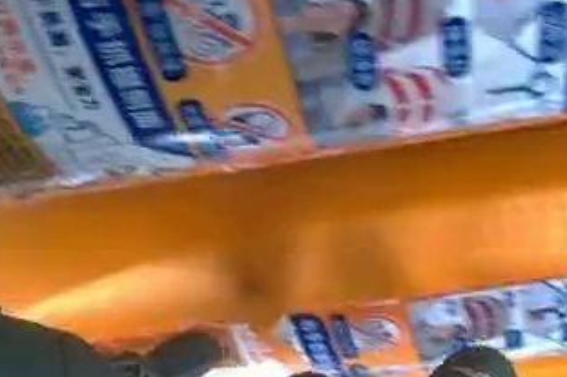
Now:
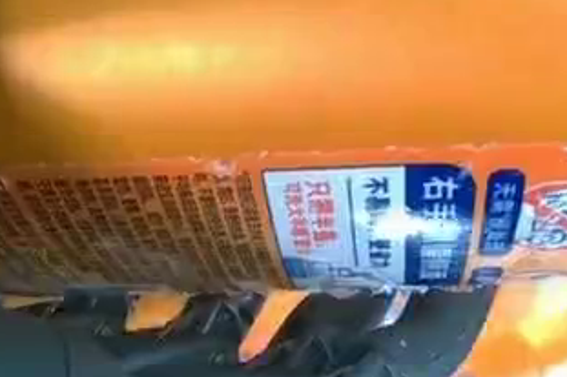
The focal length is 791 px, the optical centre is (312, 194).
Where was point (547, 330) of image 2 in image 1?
out of view
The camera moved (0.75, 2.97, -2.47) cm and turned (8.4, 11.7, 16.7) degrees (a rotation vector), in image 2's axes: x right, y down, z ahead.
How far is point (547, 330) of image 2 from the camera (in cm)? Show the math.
Same point in image 1: out of view, so can't triangulate
Estimated depth ≈ 31.2 cm
